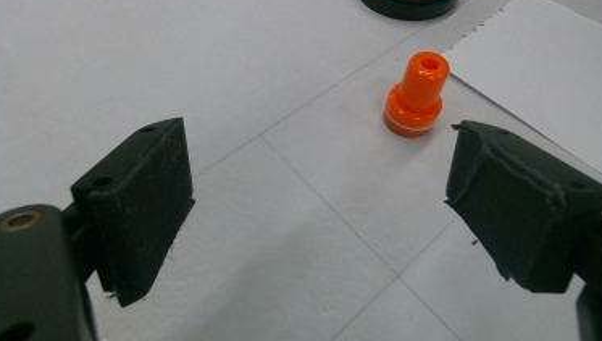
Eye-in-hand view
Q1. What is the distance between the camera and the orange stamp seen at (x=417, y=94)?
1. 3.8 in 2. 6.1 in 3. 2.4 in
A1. 2. 6.1 in

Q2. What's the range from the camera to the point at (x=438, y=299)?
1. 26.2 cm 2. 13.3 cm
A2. 2. 13.3 cm

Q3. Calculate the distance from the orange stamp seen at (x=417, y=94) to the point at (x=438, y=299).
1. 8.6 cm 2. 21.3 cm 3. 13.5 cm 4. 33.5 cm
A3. 1. 8.6 cm

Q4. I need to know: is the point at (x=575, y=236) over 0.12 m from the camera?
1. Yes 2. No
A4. 2. No

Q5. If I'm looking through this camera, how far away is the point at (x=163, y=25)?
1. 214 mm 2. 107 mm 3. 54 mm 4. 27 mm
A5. 1. 214 mm

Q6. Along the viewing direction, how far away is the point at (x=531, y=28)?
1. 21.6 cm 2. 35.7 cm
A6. 1. 21.6 cm

